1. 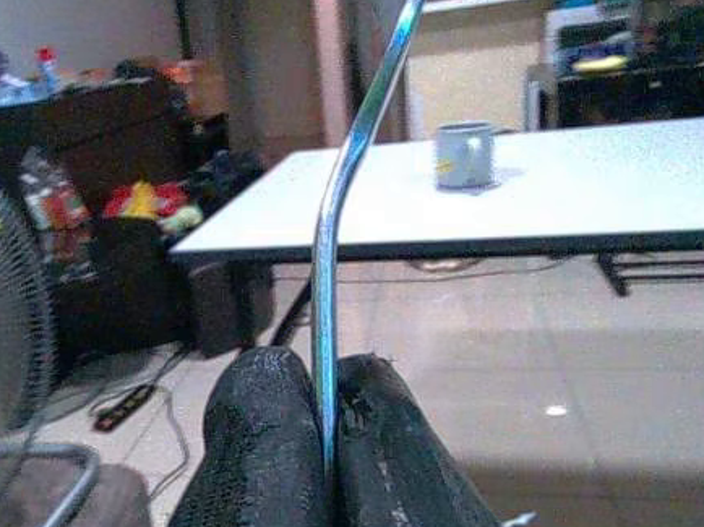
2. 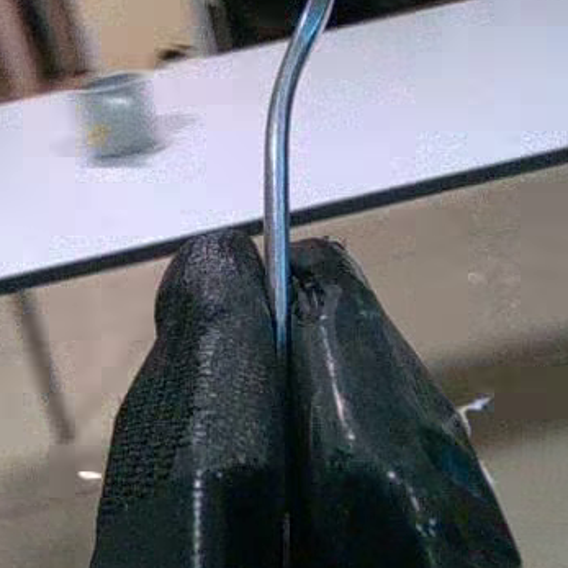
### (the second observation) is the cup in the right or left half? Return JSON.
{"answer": "left"}

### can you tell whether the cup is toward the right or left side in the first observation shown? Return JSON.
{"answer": "right"}

